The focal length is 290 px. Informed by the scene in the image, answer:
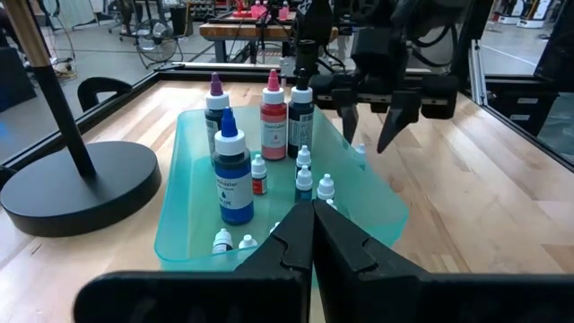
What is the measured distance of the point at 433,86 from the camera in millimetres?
335

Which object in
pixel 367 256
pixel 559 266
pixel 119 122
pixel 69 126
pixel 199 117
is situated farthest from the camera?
pixel 119 122

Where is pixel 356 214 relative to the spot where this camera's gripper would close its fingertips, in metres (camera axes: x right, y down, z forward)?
(0.054, 0.029, 0.170)

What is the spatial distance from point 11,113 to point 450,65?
3.28 meters

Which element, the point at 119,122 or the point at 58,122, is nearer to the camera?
the point at 58,122

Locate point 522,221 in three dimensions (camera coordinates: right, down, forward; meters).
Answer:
(0.251, 0.061, 0.309)

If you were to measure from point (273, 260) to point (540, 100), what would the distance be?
0.93 m

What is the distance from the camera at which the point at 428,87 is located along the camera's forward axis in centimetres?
33.9

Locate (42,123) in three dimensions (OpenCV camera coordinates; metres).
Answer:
(-1.973, -0.330, 2.295)

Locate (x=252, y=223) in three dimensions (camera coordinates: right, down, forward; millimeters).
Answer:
(-38, 61, 300)

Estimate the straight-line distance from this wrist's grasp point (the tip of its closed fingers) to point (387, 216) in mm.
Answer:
143

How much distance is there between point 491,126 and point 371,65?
308mm

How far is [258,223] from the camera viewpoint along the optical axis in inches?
11.81

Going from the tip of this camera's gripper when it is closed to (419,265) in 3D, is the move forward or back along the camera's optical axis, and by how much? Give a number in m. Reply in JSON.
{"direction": "forward", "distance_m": 0.150}

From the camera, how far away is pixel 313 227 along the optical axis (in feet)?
0.28

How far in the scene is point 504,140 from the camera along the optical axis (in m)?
0.47

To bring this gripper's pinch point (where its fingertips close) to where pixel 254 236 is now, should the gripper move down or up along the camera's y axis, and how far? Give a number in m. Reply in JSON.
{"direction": "down", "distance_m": 0.051}

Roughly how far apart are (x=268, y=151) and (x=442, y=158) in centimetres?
25.2

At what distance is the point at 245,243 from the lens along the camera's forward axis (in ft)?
0.85

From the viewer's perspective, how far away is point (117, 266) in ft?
0.83

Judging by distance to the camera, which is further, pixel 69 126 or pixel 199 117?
pixel 199 117

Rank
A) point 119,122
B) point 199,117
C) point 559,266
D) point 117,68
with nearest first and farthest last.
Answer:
point 559,266
point 199,117
point 119,122
point 117,68

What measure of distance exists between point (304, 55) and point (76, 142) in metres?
0.50

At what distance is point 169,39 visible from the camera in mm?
3751

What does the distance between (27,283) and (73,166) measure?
14.5 centimetres

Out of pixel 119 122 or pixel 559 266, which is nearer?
pixel 559 266

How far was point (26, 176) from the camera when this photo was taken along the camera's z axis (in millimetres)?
319
